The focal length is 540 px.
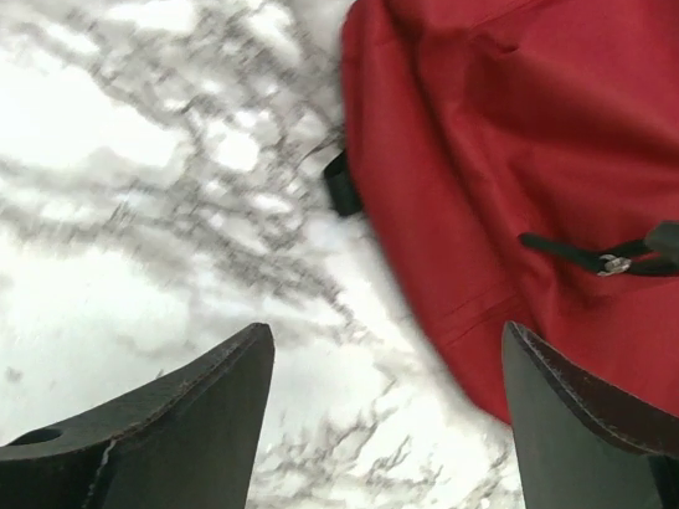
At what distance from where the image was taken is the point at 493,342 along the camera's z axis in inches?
12.19

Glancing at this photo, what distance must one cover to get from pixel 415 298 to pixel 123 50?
0.192 metres

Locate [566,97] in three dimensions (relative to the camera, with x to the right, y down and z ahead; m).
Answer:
(0.115, -0.080, 0.260)

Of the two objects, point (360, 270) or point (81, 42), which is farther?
point (360, 270)

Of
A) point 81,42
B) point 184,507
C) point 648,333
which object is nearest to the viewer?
point 184,507

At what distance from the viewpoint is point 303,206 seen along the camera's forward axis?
29.9 centimetres

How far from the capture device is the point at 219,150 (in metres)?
0.282

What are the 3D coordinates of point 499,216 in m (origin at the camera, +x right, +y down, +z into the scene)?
(0.089, -0.021, 0.290)

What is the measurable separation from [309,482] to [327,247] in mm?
127

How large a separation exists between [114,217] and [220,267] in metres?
0.052

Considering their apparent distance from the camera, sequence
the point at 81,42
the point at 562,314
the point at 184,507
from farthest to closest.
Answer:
the point at 562,314, the point at 81,42, the point at 184,507

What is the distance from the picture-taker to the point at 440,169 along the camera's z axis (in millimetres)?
296

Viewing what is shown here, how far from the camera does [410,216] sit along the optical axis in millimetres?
293

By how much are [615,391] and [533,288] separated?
0.213 metres

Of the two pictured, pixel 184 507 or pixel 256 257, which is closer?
pixel 184 507

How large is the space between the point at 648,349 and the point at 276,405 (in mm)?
248

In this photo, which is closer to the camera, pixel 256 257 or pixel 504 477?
pixel 256 257

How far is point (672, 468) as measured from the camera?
0.049 meters

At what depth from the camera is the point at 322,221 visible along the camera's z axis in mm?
303

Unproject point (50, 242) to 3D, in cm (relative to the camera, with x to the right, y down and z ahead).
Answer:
(-12.4, -0.5, 25.0)

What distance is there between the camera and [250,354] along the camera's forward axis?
12.8cm

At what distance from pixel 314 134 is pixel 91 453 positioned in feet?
0.836

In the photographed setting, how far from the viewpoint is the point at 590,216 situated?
27.8cm
